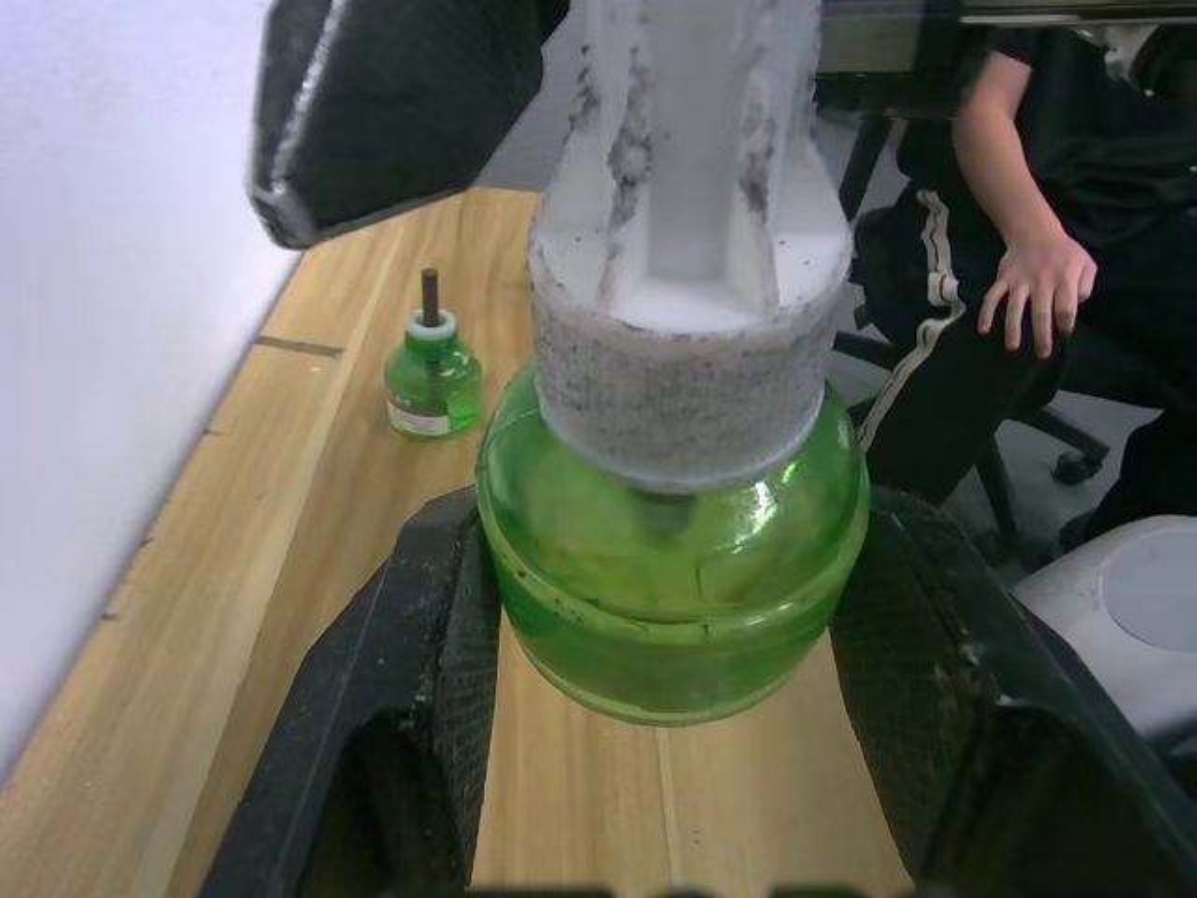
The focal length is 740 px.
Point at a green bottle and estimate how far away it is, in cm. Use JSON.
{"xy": [666, 608], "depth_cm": 6.7}
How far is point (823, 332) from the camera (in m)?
0.056
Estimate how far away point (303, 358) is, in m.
0.377
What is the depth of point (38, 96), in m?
0.222
